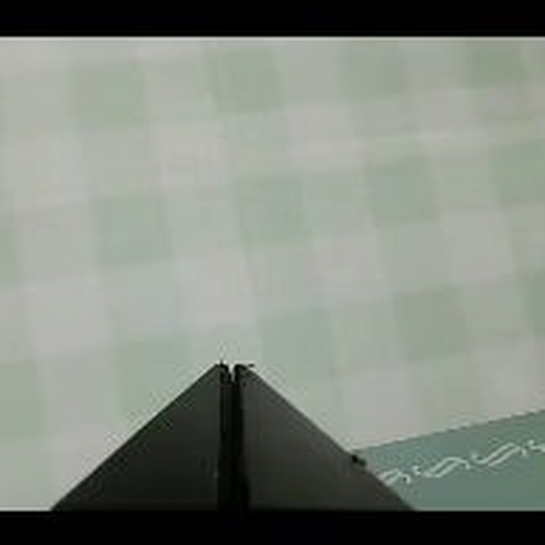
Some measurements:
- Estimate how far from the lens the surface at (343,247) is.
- 384 millimeters
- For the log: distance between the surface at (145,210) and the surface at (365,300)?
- 131 millimeters
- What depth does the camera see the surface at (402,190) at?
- 397 millimeters
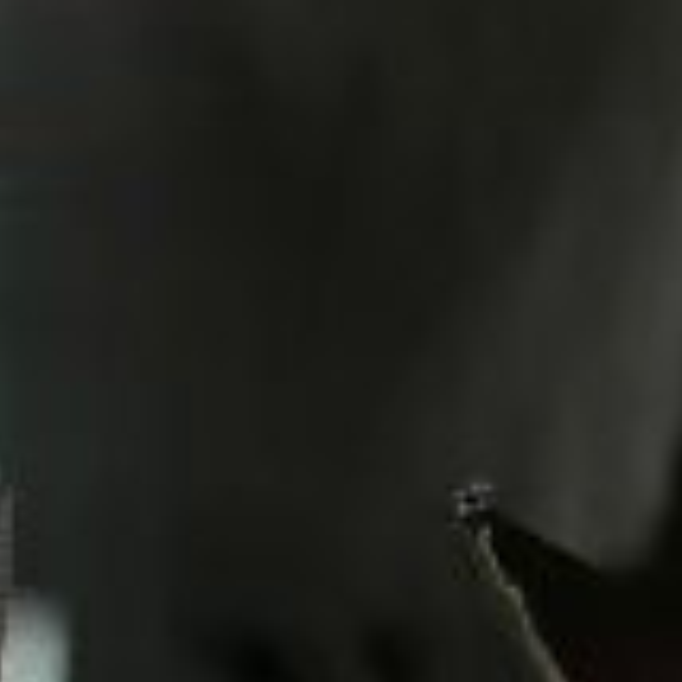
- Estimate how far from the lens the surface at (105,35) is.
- 216 millimeters
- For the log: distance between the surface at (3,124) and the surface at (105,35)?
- 21 millimeters
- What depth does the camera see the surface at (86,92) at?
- 216 millimeters
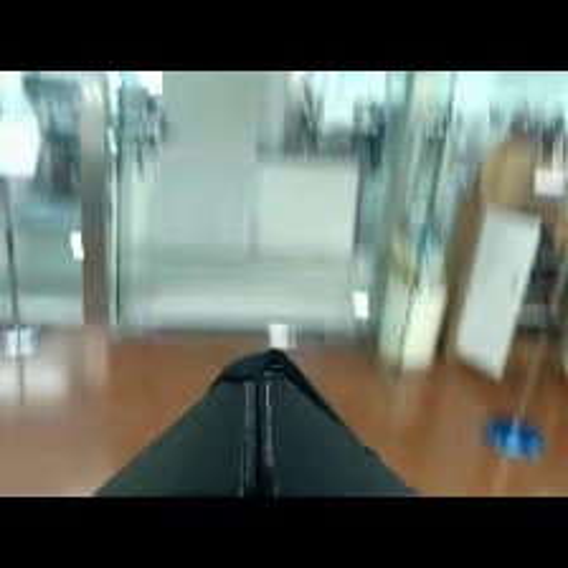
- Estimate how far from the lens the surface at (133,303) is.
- 2705 millimeters
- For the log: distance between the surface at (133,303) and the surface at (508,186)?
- 1678 millimeters
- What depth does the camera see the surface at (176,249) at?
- 2652 millimeters
